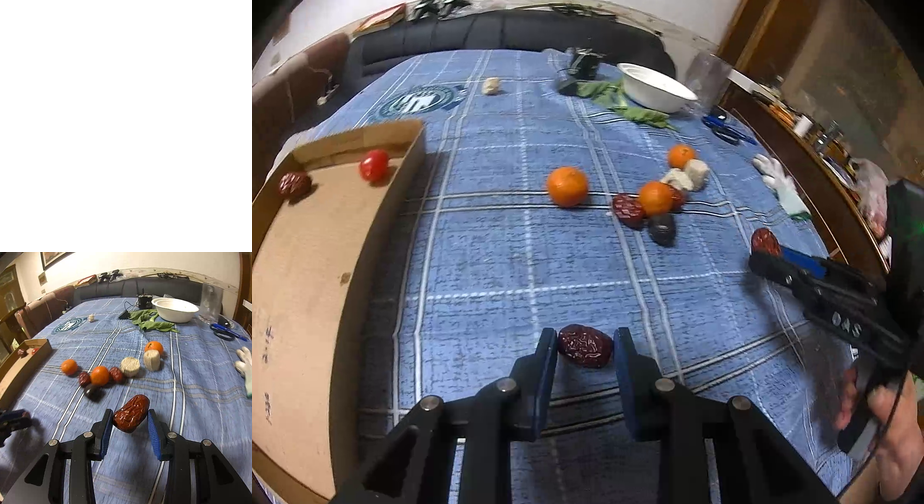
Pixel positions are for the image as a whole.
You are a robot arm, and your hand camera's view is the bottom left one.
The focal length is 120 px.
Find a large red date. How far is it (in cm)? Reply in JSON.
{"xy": [132, 415], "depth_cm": 10.4}
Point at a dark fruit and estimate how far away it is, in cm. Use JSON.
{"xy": [92, 391], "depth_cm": 16.3}
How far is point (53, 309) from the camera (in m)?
1.155
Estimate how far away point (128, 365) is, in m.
0.183
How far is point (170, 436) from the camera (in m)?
0.072
